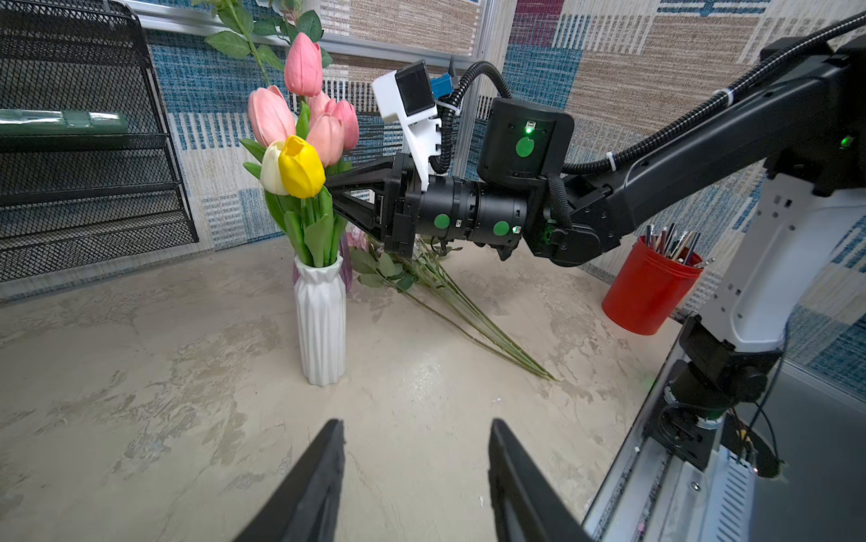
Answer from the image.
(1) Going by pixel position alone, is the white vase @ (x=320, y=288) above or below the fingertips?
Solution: Above
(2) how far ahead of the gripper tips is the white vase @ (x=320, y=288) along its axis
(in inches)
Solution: 9.0
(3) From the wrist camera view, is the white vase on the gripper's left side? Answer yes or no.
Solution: Yes
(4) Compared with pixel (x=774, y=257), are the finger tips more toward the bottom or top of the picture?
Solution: Bottom
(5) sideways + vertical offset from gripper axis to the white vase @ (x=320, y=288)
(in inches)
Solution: 4.3 to the left, 3.5 down
